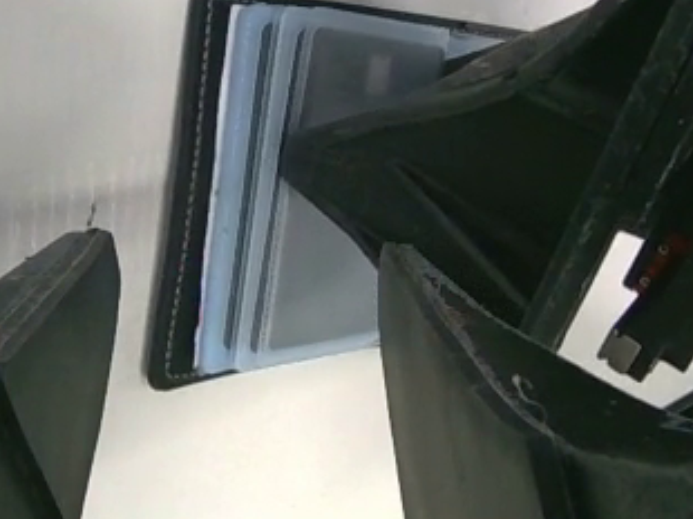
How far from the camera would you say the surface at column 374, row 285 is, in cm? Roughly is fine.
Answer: Around 27 centimetres.
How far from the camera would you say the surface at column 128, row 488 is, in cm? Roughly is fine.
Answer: Around 24 centimetres.
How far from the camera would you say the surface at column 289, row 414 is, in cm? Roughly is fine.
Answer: Around 27 centimetres.
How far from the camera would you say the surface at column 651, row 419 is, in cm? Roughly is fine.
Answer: Around 8 centimetres.
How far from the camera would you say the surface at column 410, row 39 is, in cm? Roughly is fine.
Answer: Around 24 centimetres.
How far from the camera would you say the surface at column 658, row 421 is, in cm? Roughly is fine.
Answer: Around 8 centimetres.
